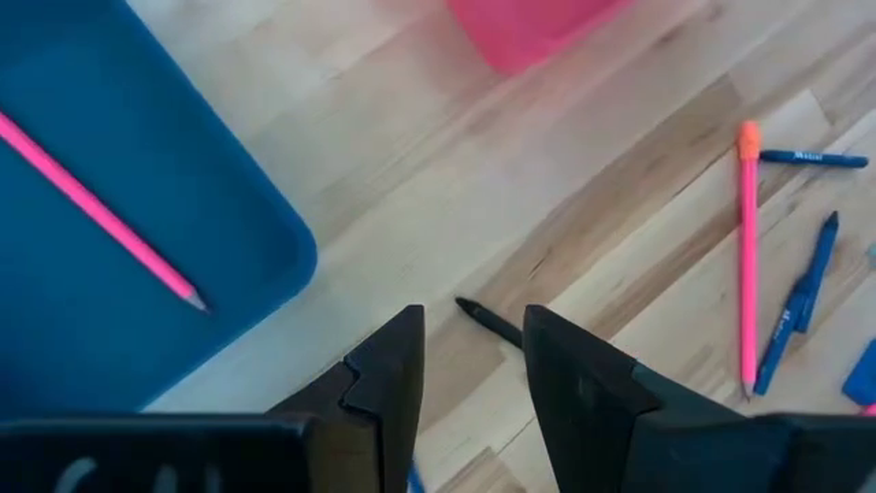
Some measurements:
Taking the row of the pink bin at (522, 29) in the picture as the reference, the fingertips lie below it.
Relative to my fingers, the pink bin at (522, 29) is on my right.
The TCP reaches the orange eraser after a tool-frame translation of 0.192 m to the right, 0.030 m up and 0.203 m forward.
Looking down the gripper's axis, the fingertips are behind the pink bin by 0.163 m.
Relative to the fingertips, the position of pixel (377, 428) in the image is lower.
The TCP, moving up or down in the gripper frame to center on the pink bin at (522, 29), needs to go 0.086 m up.
